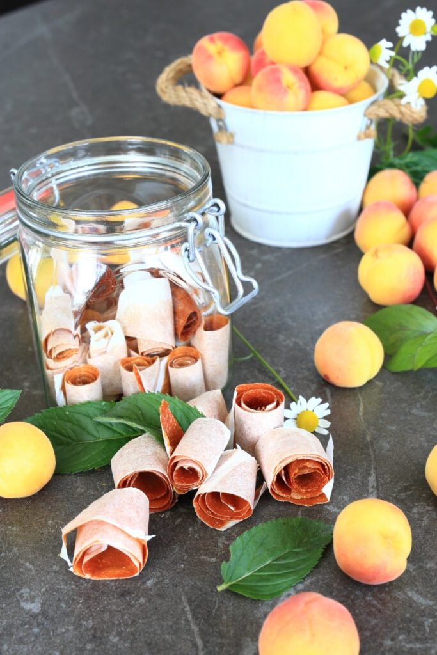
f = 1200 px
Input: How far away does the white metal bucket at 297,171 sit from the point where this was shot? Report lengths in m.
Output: 0.895
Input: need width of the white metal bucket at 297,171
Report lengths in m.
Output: 0.137
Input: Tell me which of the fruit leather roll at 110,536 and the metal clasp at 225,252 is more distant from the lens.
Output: metal clasp
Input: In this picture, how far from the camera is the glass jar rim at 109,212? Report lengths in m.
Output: 0.659
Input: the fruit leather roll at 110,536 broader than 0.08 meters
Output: no
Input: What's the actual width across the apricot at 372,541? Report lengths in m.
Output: 0.044
